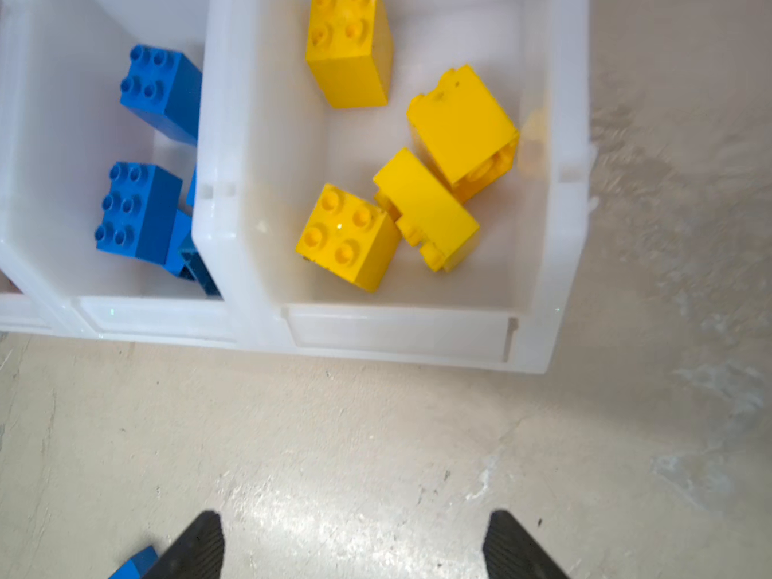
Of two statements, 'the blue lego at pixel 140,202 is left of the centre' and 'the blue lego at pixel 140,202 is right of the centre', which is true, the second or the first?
The first.

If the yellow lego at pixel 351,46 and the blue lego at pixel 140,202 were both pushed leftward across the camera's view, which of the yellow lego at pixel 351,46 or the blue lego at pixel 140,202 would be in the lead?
The blue lego.

